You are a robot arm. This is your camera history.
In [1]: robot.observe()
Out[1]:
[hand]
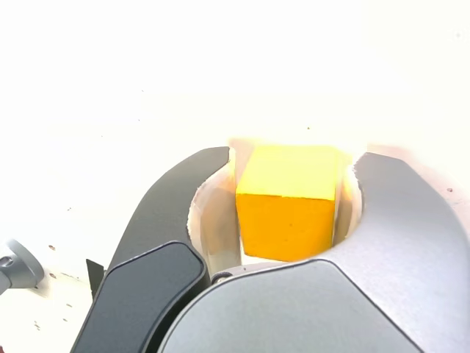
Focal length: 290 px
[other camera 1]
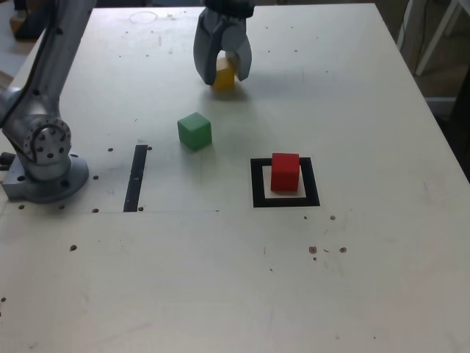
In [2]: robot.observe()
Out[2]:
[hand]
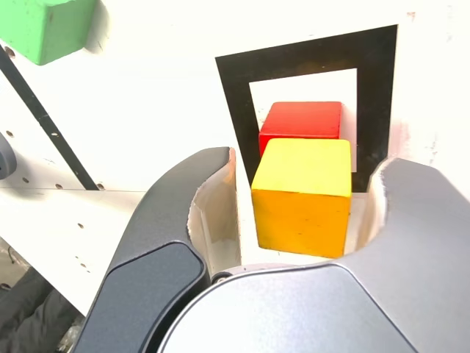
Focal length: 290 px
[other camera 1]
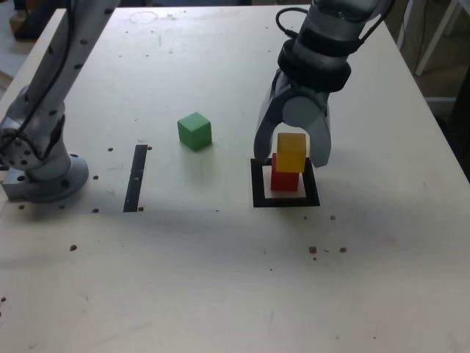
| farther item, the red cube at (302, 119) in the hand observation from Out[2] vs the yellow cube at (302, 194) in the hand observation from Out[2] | red cube |
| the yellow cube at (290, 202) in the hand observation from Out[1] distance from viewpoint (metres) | 0.106 |
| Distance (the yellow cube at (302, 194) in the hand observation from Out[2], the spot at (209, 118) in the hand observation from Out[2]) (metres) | 0.115 |
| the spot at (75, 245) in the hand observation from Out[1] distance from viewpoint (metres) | 0.276 |
